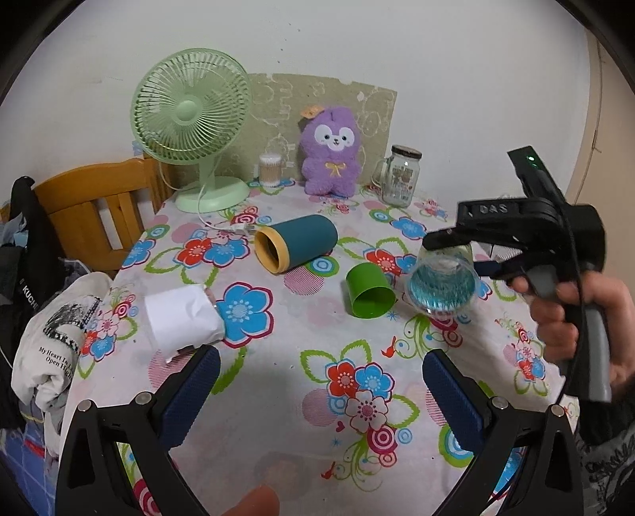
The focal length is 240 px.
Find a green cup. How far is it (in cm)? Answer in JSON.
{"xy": [364, 301], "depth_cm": 30.2}
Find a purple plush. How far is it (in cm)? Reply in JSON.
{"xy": [329, 140], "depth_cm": 47.6}
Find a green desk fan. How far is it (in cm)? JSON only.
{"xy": [190, 104], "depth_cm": 26.7}
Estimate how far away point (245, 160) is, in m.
0.548
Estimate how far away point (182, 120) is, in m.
0.279
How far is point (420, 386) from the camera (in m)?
0.222
